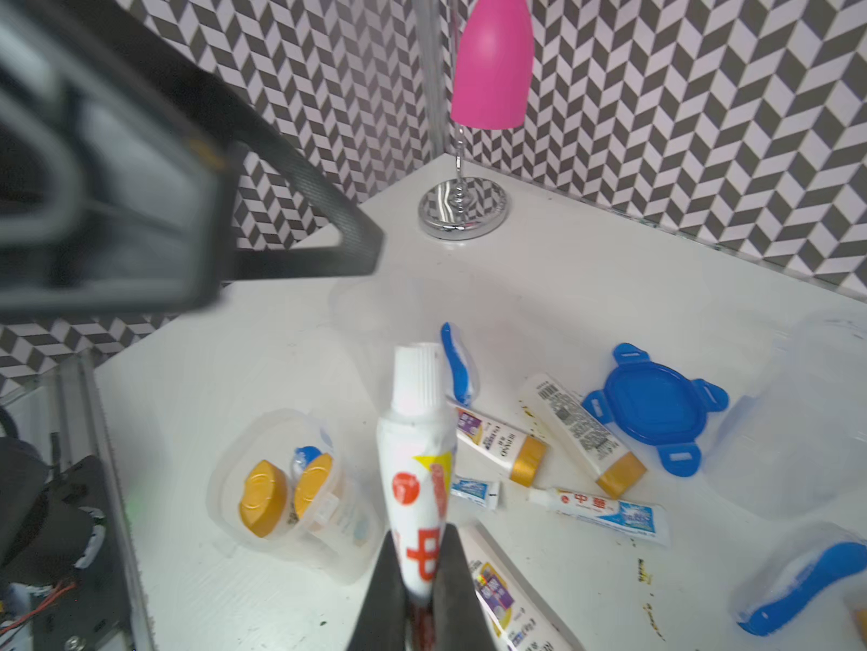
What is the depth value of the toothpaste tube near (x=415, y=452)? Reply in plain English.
The toothpaste tube near (x=415, y=452) lies at roughly 71 mm from the camera.
